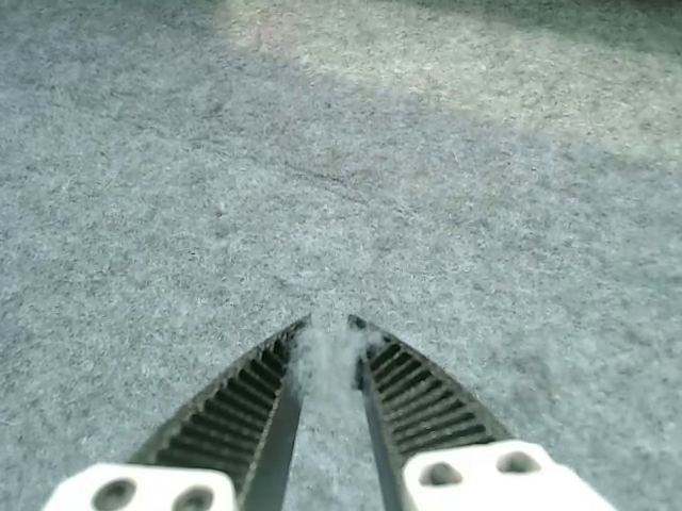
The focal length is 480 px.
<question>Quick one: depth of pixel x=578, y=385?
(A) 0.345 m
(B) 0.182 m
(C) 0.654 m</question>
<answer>B</answer>
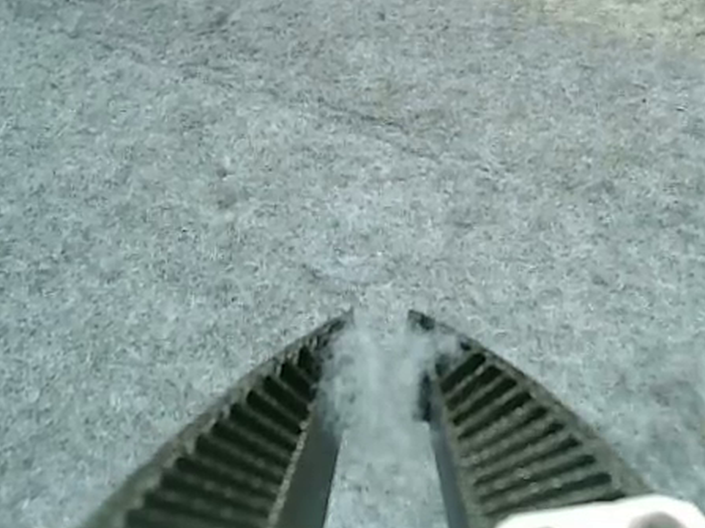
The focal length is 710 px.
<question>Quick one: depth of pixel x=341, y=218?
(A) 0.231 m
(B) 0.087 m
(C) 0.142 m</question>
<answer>A</answer>
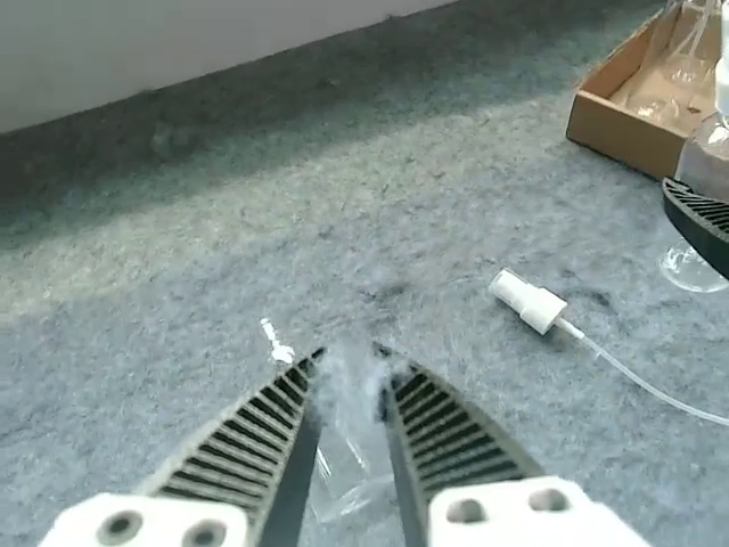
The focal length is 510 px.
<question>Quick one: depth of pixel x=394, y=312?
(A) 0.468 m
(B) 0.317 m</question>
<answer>B</answer>
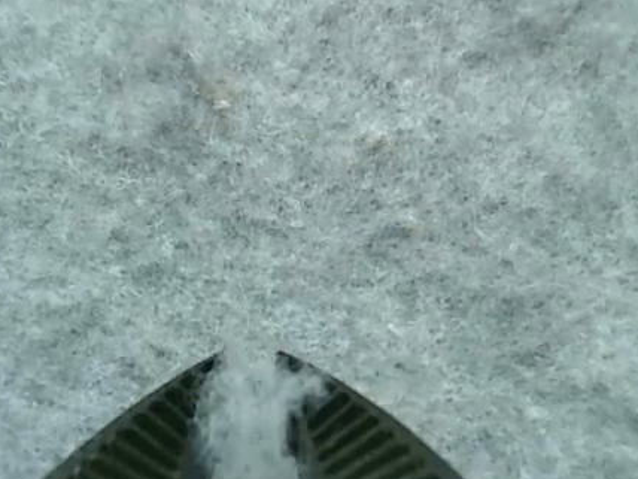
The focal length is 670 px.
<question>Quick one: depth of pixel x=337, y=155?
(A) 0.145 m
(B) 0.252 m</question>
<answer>A</answer>
